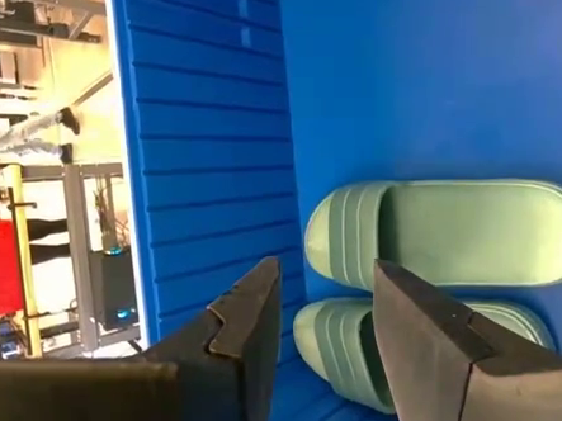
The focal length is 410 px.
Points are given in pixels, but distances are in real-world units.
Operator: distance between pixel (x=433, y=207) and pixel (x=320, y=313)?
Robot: 0.164 meters.
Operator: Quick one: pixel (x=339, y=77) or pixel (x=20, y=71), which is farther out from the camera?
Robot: Pixel (x=20, y=71).
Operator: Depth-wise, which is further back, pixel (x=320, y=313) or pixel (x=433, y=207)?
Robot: Pixel (x=320, y=313).
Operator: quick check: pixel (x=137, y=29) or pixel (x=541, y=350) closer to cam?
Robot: Pixel (x=541, y=350).
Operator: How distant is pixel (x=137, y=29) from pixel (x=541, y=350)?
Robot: 0.392 meters.
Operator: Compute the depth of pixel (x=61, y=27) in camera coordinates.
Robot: 3.282 meters.
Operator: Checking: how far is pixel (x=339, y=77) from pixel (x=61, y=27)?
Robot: 3.613 meters.
